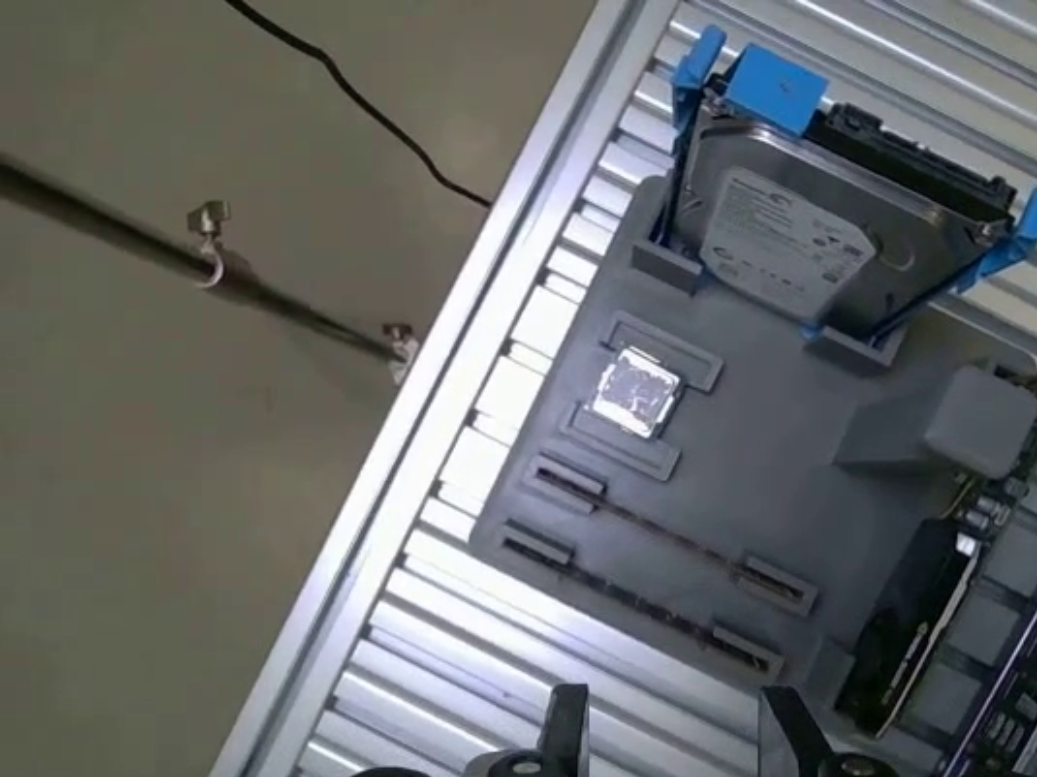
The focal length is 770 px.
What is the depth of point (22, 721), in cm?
118.0
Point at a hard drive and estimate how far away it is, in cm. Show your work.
Position in the image: (842, 221)
Edge pixels: (691, 147), (955, 278)
Size in pixels = √((955 - 691)² + (278 - 147)²) = 295 px
True size ≈ 9.9 cm
Distance = focal length × true size / size in pixels = 770 × 9.9 / 295 = 25.8 cm
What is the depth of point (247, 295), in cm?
49.9
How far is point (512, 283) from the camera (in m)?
0.380
